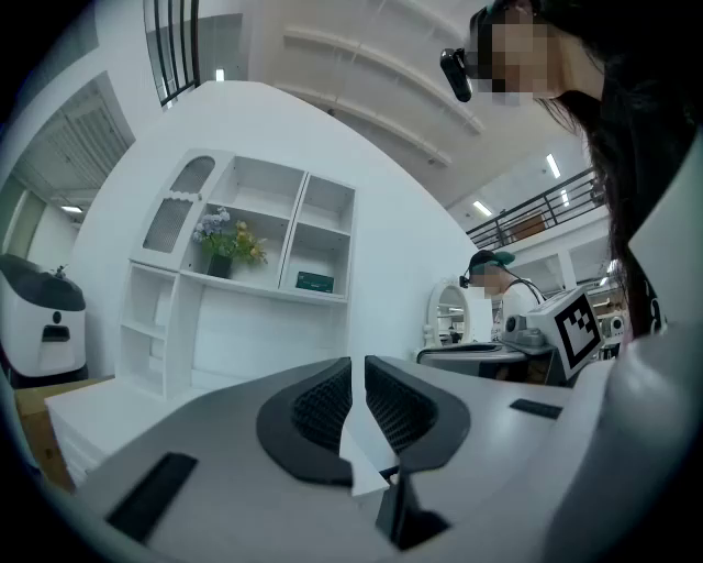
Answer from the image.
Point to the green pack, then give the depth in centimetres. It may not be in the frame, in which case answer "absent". x=315, y=283, 70.0 cm
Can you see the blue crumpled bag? no
